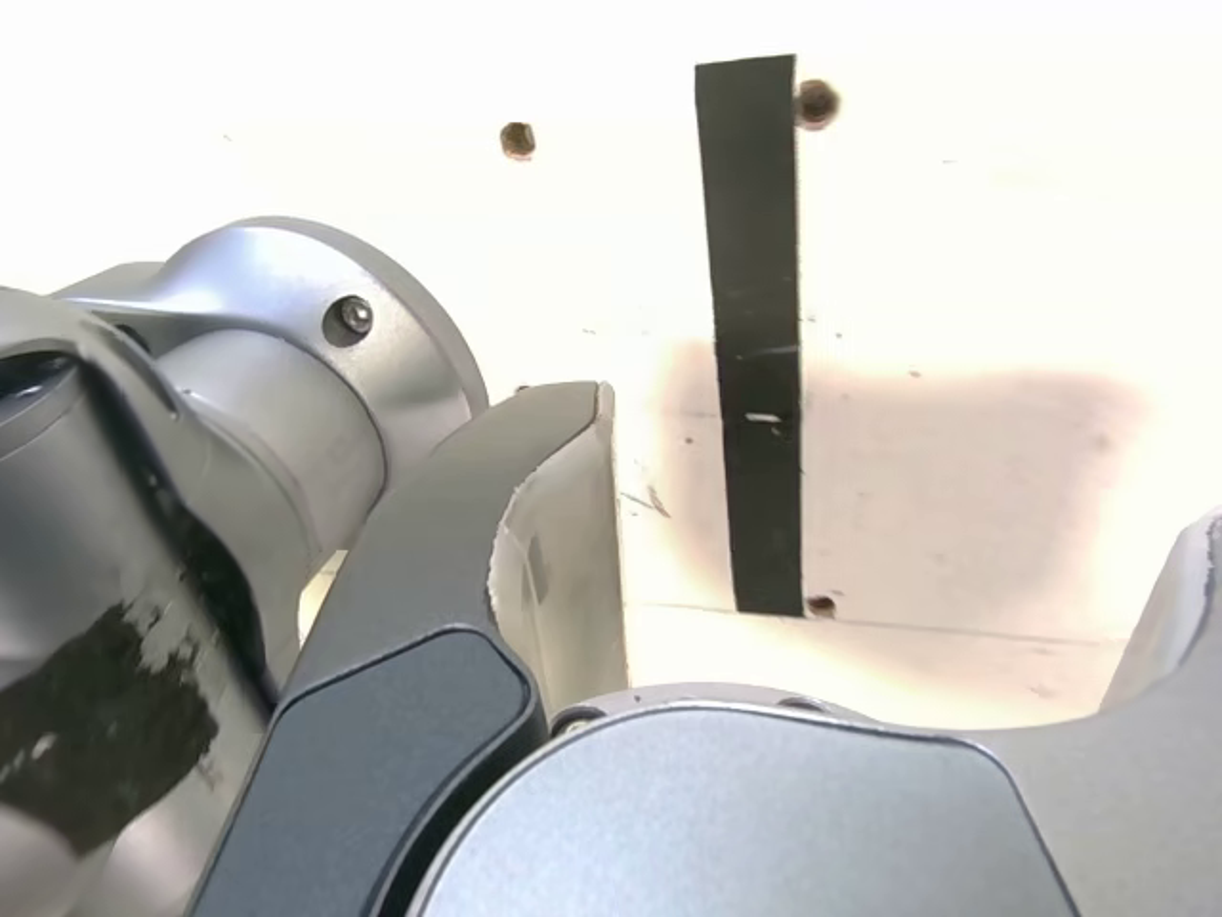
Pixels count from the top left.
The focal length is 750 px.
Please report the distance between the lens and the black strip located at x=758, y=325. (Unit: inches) The black strip located at x=758, y=325 sits about 6.9 inches away.
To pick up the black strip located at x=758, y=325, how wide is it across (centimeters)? Probably around 2.0 centimeters.
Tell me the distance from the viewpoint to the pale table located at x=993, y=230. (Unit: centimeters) It's 15.1 centimeters away.
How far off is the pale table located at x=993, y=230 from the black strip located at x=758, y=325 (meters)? Roughly 0.052 meters in a straight line.
